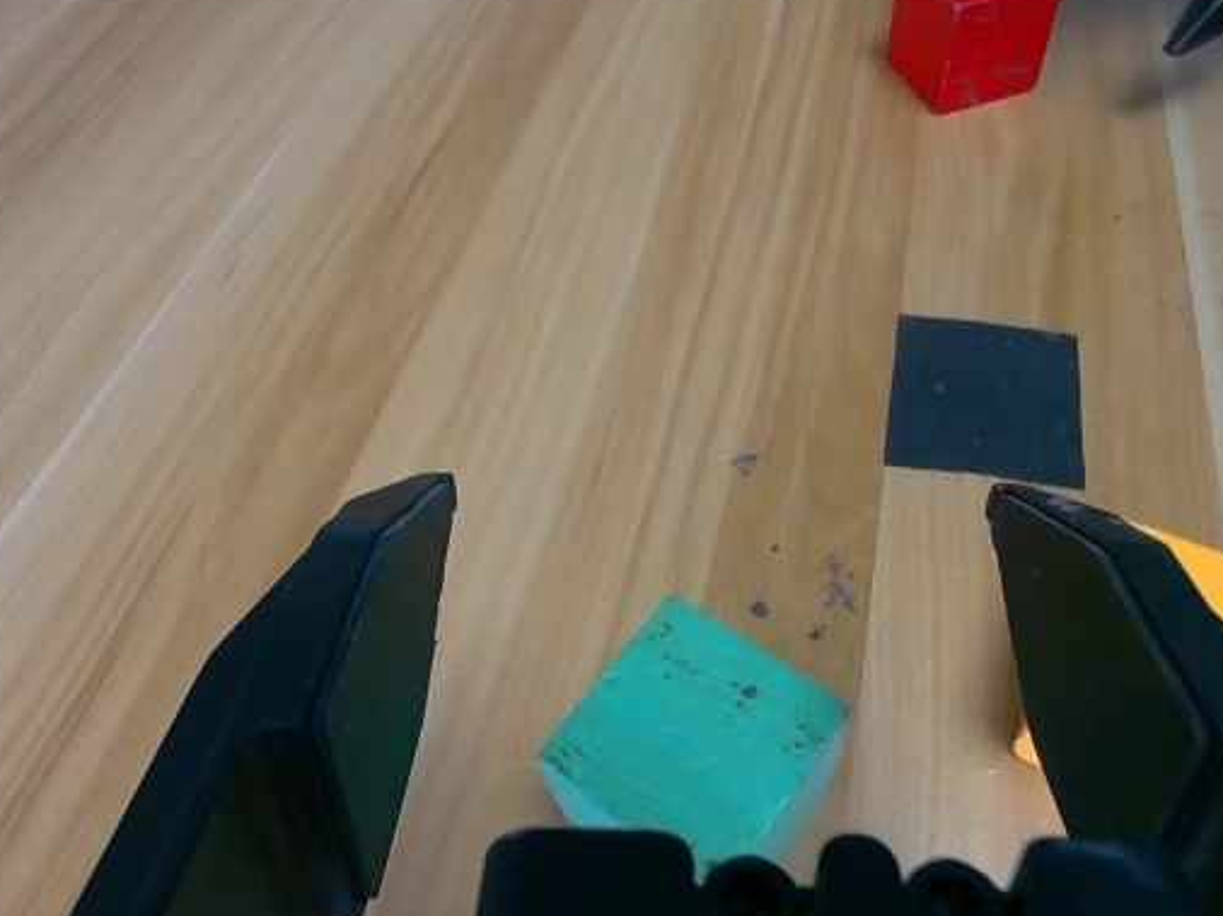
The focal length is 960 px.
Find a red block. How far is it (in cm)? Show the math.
Location: (975, 13)
Edges: (890, 41), (1060, 1)
Apparent size = sqrt((1060 - 890)**2 + (41 - 1)**2) = 175 px
Physical size ~ 5.7 cm
Distance from the camera = focal length * physical size / apparent size = 960 * 5.7 / 175 = 31.3 cm
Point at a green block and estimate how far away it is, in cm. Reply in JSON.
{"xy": [704, 743], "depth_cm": 16.5}
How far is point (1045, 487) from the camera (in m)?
0.241
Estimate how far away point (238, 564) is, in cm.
24.5
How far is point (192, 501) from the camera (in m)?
0.258
